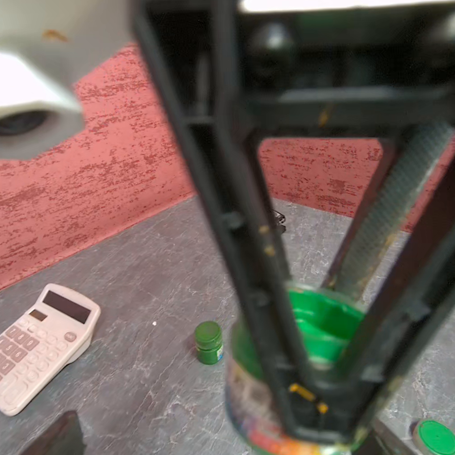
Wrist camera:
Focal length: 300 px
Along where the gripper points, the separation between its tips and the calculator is 23.9 cm.
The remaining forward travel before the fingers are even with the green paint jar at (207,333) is 21.7 cm.
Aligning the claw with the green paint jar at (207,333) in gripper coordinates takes 0.9 cm left and 15.5 cm down.
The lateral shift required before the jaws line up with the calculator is 21.3 cm left.
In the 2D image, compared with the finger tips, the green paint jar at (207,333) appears higher.
